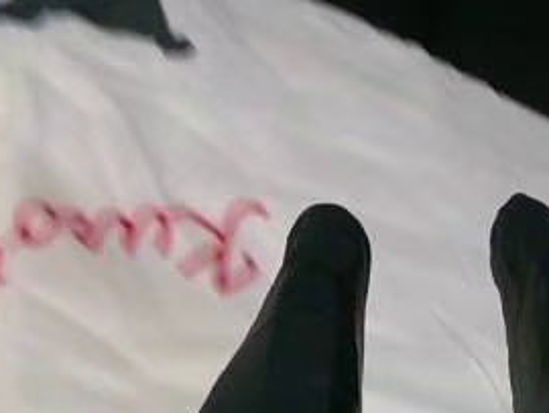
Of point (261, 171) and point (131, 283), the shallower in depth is point (131, 283).
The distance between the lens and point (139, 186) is 36.2 cm.
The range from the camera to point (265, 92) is 41.5 cm.
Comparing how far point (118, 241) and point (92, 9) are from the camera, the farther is point (92, 9).
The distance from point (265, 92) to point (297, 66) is 3.3 cm.
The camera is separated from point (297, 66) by 43.7 cm.
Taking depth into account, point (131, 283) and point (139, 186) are 5.3 cm apart.
